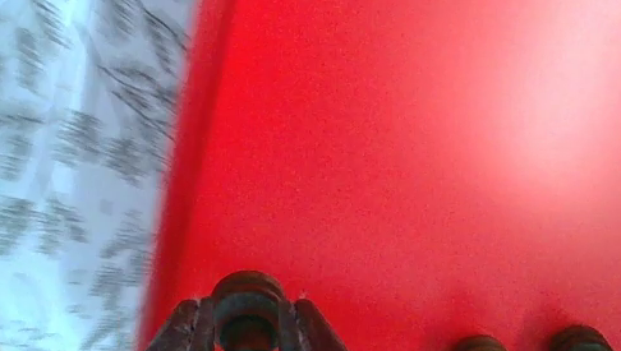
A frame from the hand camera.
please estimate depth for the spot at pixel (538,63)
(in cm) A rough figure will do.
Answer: The depth is 14 centimeters.
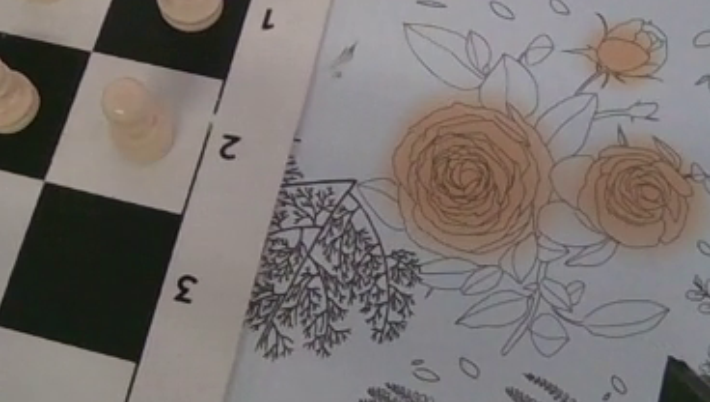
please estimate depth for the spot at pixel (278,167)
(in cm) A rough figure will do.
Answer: The depth is 21 centimeters.
